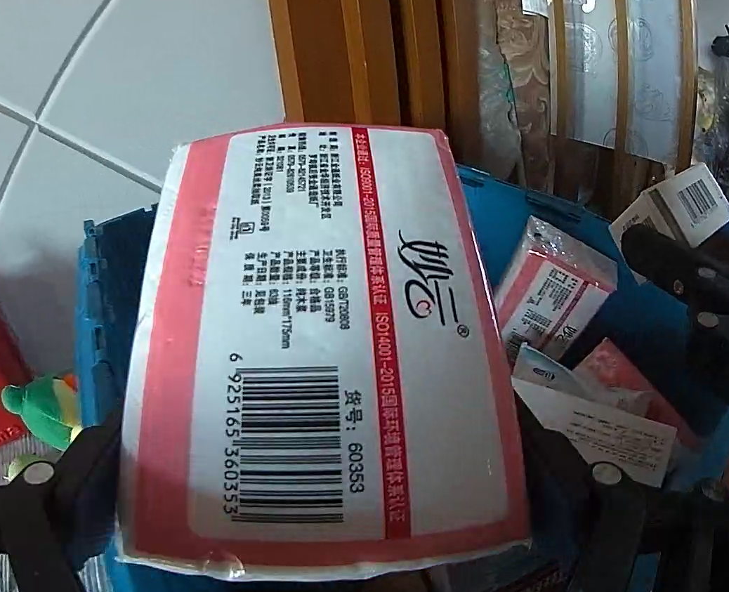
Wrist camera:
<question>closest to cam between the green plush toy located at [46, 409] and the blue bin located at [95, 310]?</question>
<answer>The blue bin.</answer>
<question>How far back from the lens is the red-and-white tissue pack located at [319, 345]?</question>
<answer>9.2 centimetres.</answer>
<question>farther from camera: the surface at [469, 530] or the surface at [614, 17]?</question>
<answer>The surface at [614, 17].</answer>
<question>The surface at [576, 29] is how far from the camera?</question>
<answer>101.3 centimetres.</answer>
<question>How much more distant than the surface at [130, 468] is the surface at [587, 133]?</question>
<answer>111.2 centimetres.</answer>
